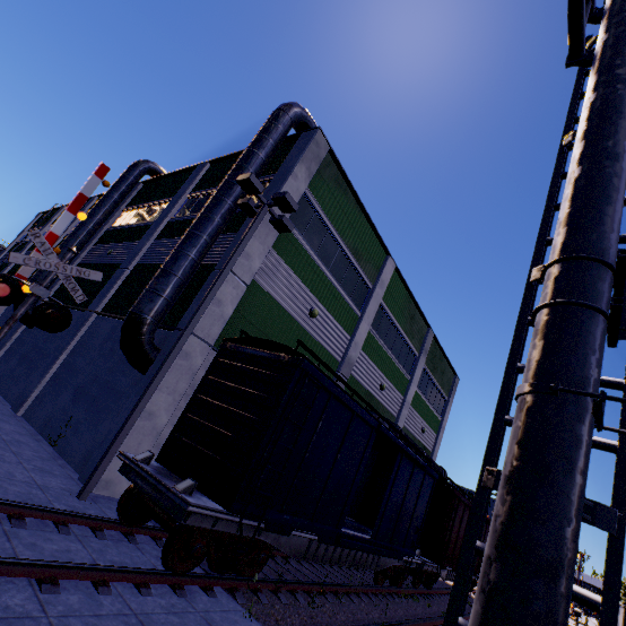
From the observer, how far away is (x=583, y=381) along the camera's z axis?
7.13 ft

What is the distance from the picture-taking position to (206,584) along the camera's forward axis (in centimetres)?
712

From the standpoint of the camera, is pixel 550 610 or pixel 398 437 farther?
pixel 398 437

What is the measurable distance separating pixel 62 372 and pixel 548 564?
17.8 m

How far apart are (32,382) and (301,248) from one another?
1281 cm

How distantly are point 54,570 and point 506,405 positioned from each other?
255 inches

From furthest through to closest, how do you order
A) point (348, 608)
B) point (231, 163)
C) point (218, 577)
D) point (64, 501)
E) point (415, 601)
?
1. point (231, 163)
2. point (415, 601)
3. point (348, 608)
4. point (64, 501)
5. point (218, 577)

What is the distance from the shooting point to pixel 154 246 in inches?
708

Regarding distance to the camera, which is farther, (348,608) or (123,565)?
(348,608)

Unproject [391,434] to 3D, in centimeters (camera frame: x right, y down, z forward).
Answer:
(255, 391, 1147)

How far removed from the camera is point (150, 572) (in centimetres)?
628

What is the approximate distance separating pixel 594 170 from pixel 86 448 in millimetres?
13613

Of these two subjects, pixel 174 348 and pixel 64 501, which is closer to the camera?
pixel 64 501

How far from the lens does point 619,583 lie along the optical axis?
6.51ft

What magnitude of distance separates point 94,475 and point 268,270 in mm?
8352

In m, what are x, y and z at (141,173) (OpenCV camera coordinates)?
(-11.08, -9.08, 24.23)

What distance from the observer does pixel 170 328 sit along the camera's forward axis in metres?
12.2

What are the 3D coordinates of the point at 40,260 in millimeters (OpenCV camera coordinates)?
(-6604, -1275, 9099)

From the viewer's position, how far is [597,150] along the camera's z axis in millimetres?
3011

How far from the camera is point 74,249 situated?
9692mm

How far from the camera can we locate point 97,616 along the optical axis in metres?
4.90

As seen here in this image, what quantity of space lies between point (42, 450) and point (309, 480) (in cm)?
881

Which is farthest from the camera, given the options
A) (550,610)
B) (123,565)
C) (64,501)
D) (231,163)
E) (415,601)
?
(231,163)
